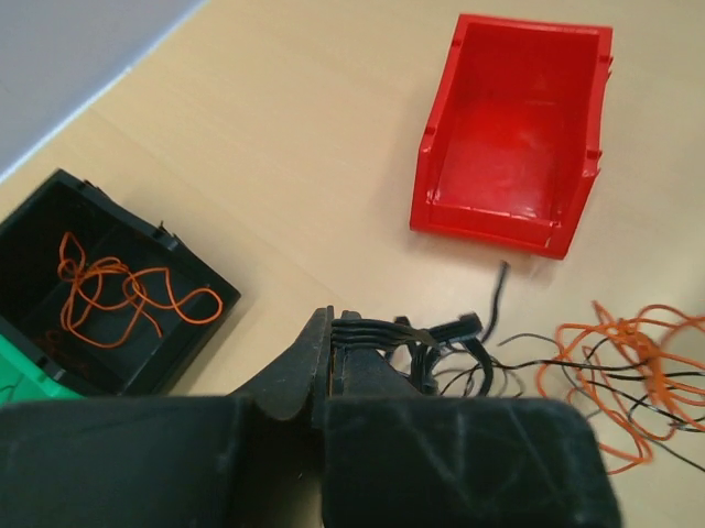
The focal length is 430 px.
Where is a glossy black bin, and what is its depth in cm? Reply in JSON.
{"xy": [148, 362], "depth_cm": 30.9}
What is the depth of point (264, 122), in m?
0.44
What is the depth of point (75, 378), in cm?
28.0
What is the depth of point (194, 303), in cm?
32.7
